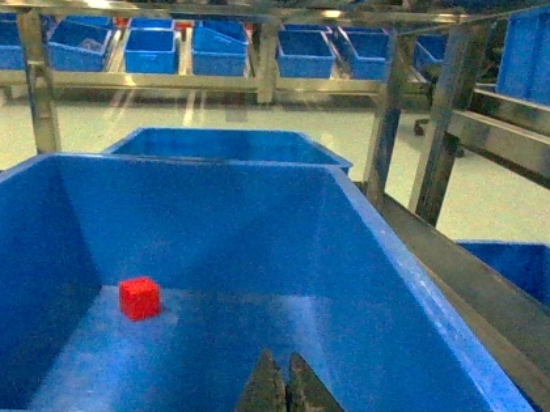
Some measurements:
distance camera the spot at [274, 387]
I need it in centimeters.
About 8.3 cm
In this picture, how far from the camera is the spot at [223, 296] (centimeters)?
About 64.8 cm
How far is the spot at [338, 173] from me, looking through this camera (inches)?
About 24.0 in
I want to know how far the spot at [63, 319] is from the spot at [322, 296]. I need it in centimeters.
About 28.9 cm
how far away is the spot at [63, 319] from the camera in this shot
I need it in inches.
About 21.9 in
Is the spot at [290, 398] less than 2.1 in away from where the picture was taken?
No
